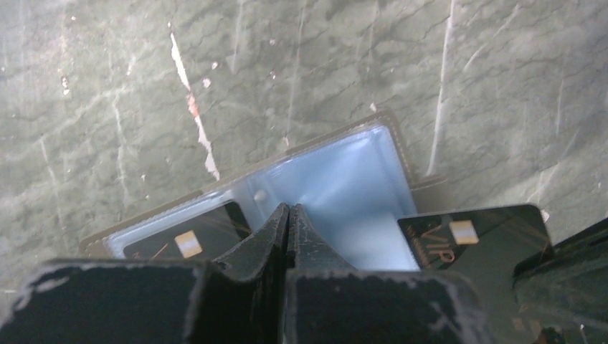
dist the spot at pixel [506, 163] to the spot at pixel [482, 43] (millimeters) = 67
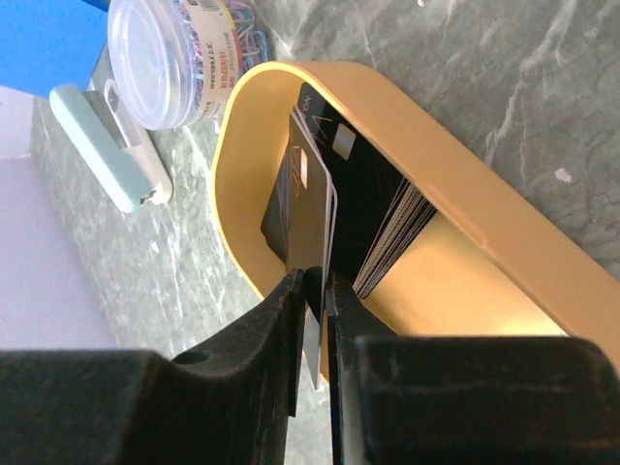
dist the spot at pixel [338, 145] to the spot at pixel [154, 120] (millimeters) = 95
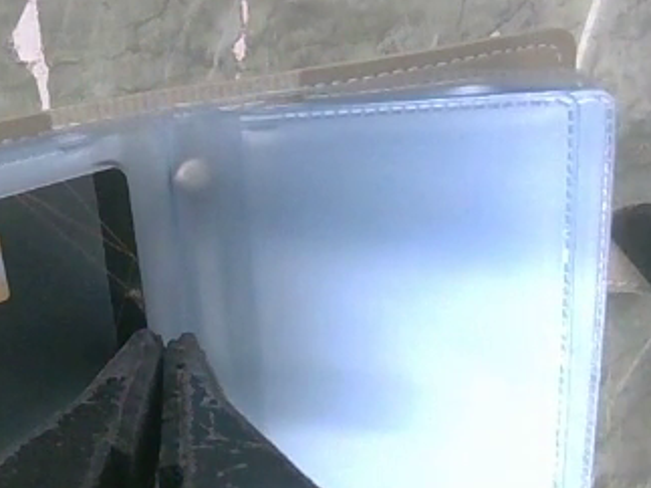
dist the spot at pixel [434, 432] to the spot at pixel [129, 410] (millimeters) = 73
